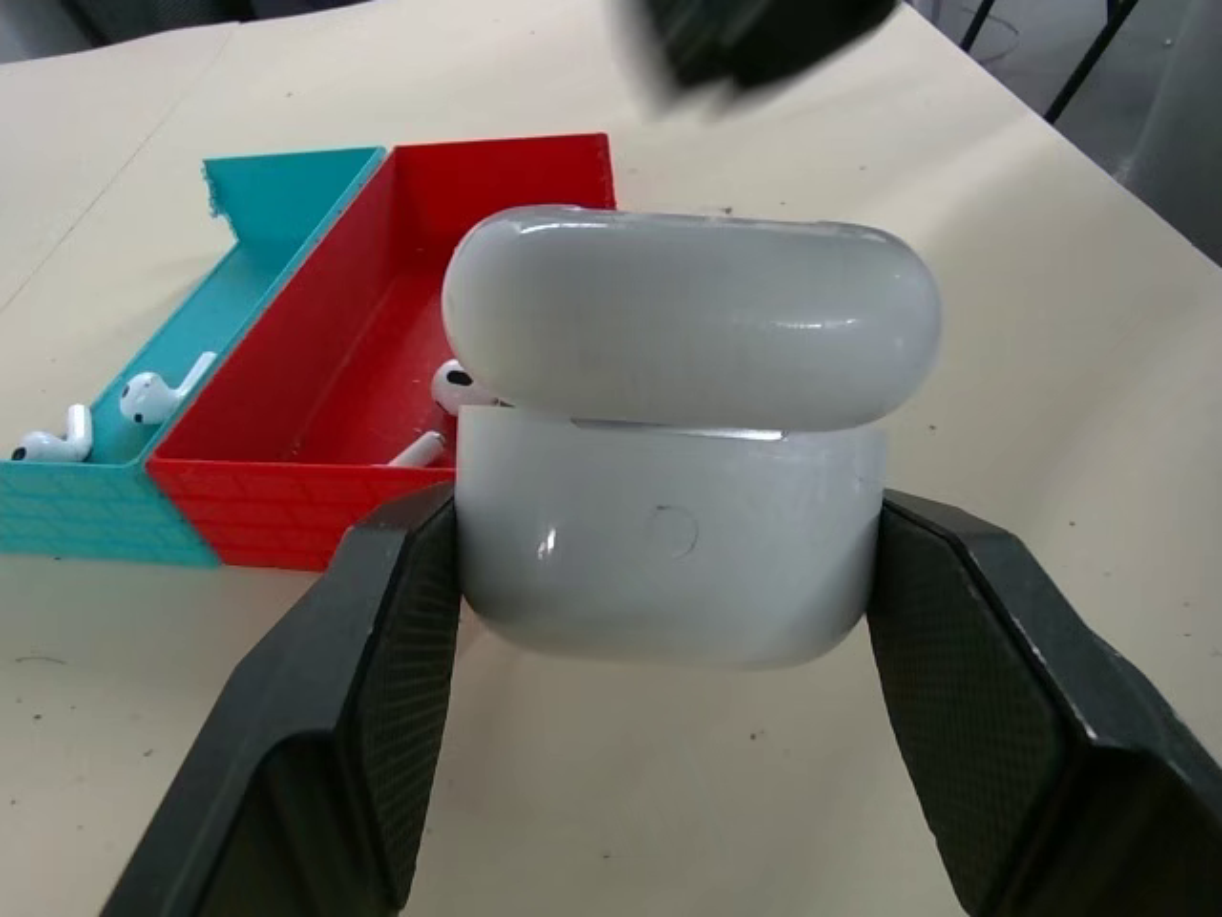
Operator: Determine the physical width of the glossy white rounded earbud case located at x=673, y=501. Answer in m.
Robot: 0.051 meters
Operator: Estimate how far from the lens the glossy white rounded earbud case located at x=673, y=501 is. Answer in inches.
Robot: 3.3 inches
